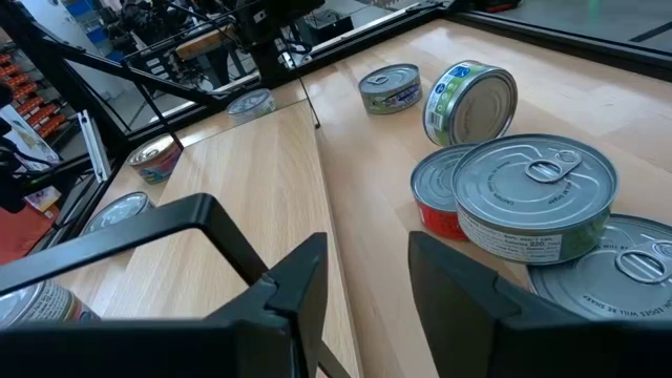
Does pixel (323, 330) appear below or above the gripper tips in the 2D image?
below
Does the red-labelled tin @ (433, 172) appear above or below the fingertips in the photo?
above
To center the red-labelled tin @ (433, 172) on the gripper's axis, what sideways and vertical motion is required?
right by 7.4 centimeters and down by 3.3 centimeters
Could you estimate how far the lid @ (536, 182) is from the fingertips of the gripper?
14.8 centimeters
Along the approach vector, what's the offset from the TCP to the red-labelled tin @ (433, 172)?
18.1 centimeters
